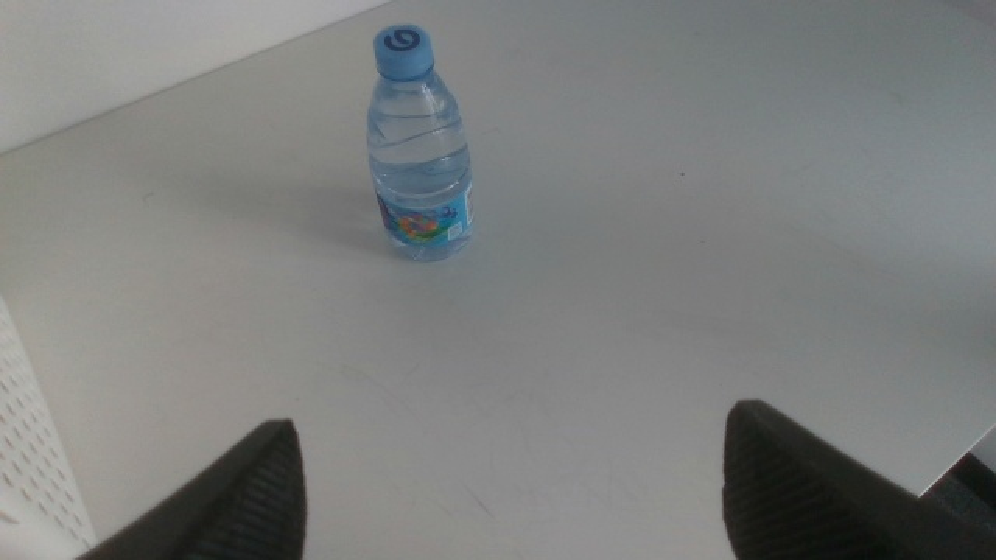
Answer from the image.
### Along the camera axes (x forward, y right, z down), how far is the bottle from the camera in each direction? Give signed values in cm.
(40.3, -4.7, -7.9)

